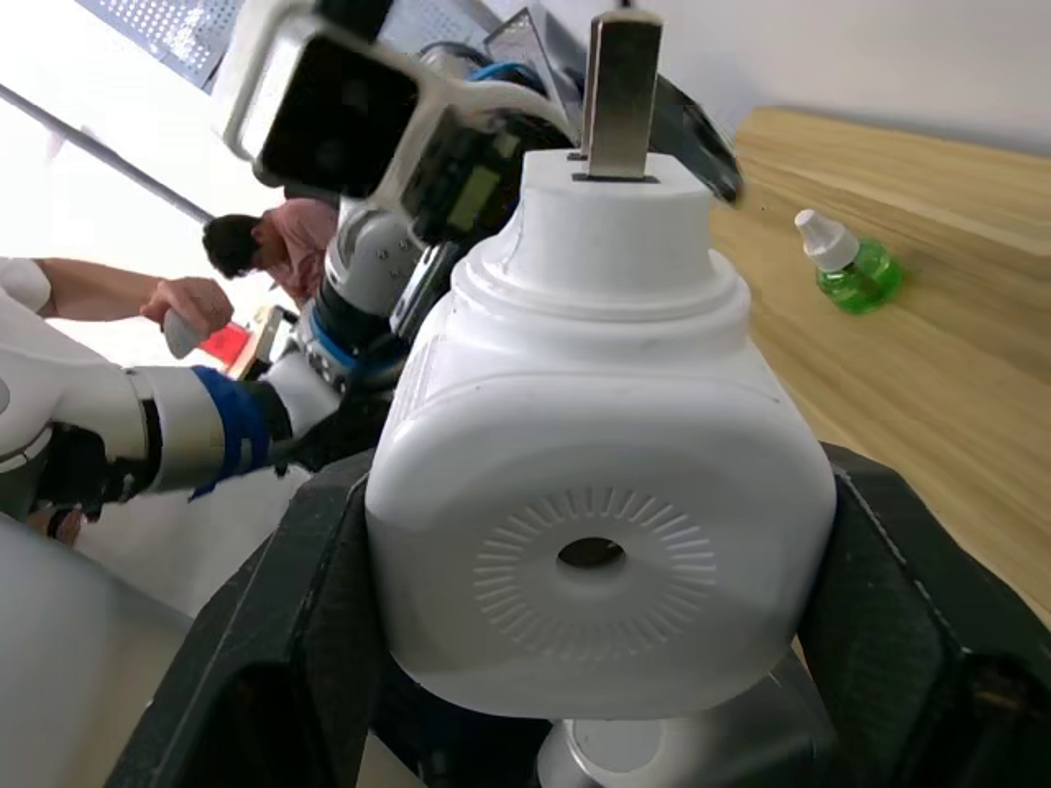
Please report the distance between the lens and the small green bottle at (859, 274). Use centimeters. 40.5 cm
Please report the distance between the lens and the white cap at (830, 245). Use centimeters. 40.0 cm
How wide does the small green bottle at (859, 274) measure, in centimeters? 3.7 cm
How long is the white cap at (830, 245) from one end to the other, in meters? 0.046 m
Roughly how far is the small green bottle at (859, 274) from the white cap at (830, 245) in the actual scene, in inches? 1.1 in
